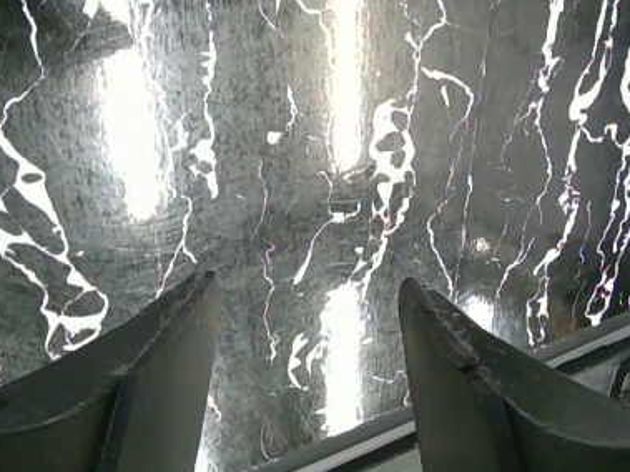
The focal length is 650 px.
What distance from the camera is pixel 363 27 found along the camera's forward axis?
0.891ft

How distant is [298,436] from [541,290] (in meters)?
0.18

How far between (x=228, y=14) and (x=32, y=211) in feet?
0.34

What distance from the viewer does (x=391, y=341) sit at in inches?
14.76

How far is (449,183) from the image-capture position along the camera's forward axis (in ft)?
1.11

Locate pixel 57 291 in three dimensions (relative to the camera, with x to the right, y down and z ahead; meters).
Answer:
(-0.104, 0.022, 0.262)

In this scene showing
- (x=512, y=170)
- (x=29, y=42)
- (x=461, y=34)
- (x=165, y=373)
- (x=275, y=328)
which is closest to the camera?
(x=165, y=373)

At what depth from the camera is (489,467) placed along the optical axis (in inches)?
3.13

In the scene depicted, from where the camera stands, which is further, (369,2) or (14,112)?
(369,2)

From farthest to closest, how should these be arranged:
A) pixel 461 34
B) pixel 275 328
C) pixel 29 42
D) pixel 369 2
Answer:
pixel 275 328
pixel 461 34
pixel 369 2
pixel 29 42

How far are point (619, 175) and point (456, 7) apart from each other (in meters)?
0.18

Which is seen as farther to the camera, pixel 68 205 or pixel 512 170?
pixel 512 170

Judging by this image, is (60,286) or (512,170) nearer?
(60,286)

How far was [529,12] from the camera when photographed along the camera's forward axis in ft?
1.02

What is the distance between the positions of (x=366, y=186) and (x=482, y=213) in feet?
0.28

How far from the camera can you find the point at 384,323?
36.5 cm

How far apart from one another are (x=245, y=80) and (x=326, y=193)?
0.233ft

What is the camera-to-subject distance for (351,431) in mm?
398

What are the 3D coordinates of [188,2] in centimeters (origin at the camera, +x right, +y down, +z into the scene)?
(-4.6, -8.6, 23.3)

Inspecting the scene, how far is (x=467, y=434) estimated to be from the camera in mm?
91

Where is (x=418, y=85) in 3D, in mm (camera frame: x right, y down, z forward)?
(48, -70, 299)

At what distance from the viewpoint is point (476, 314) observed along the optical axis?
1.315 ft

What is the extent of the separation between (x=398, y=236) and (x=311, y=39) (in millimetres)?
120
